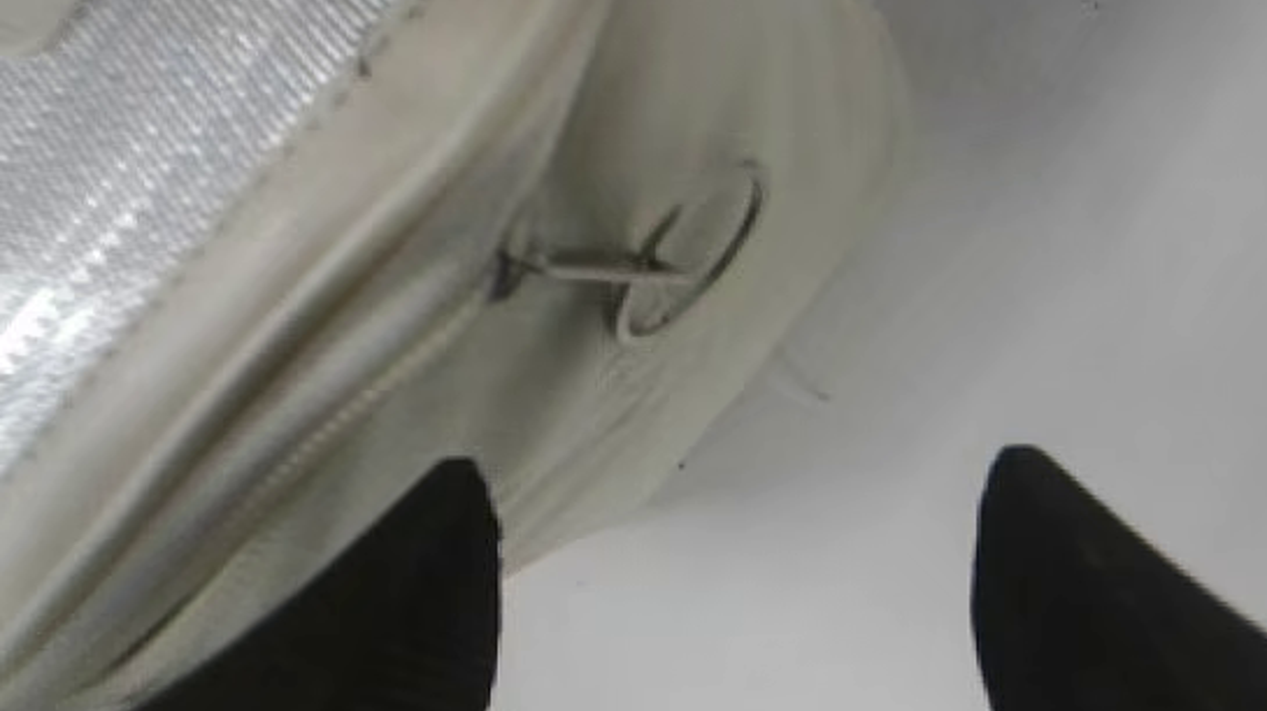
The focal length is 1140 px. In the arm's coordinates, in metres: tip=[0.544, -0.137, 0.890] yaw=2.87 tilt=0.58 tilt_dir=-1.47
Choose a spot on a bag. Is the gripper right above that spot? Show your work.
Bag: pixel (745, 52)
Where the gripper would land: (854, 493)
Error right in the picture ≈ -0.004 m
Error up in the picture ≈ 0.062 m
Picture right, in the arm's axes = (cos(yaw), sin(yaw)) = (cos(2.87), sin(2.87)) = (-0.963, 0.268)
Picture up, in the arm's axes = (-sin(yaw), cos(yaw)) = (-0.268, -0.963)
Move = error right × picture right + error up × picture up = -0.004 × (-0.963, 0.268) + 0.062 × (-0.268, -0.963) = (-0.013, -0.061) m
Goal = tip + move = (0.544, -0.137) + (-0.013, -0.061) = (0.531, -0.198) m
Length of the move = √((-0.013)² + (-0.061)²) = 0.062 m
Lined up (within 0.02 m)? 0.062 ≥ 0.02, so no
